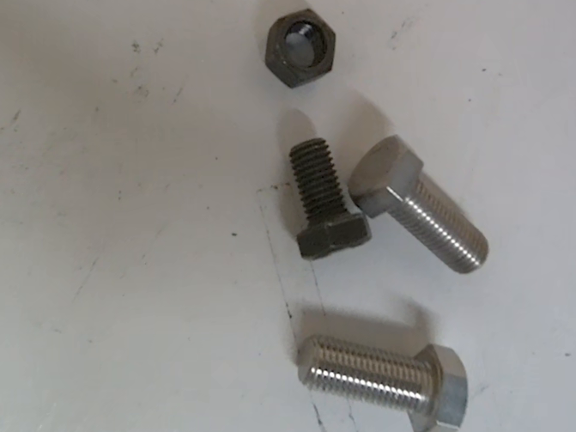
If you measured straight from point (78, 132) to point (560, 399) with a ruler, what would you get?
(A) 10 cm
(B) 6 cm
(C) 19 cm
C
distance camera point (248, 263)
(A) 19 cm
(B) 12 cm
A
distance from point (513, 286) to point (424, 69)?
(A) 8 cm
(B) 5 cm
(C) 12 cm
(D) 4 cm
A
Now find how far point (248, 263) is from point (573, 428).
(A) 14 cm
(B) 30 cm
A
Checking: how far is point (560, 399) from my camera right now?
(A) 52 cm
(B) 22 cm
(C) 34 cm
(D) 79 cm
B
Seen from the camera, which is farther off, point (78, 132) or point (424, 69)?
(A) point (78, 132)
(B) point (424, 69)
B
